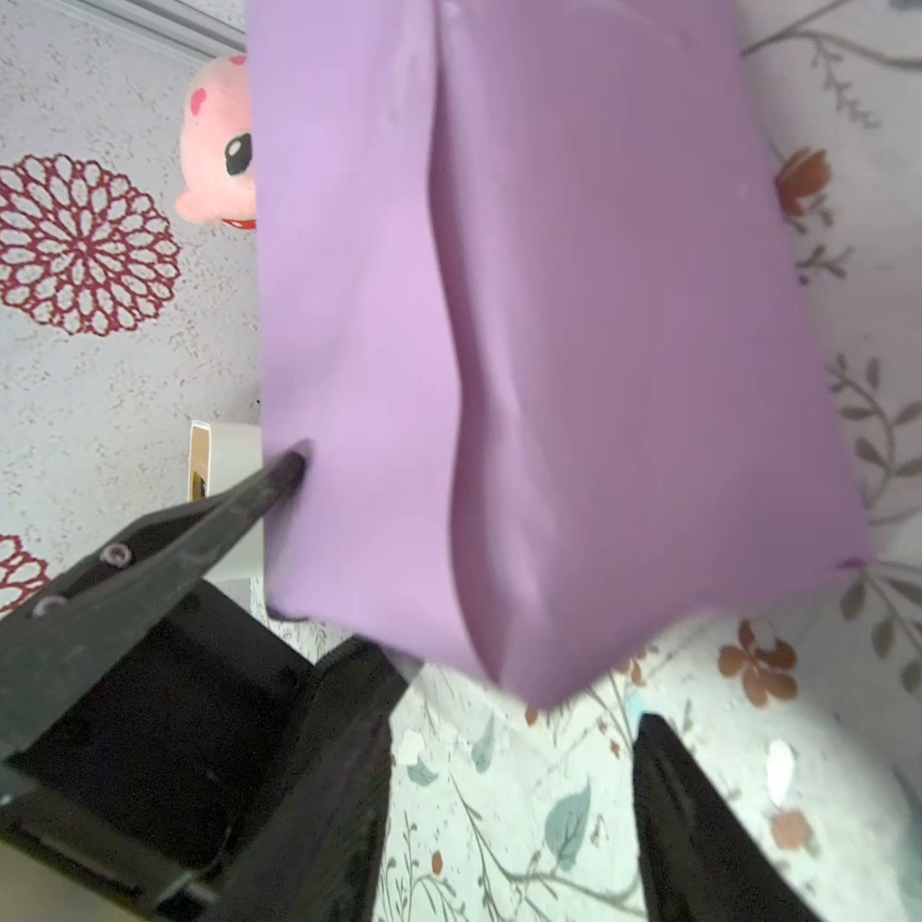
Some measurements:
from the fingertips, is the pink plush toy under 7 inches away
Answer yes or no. No
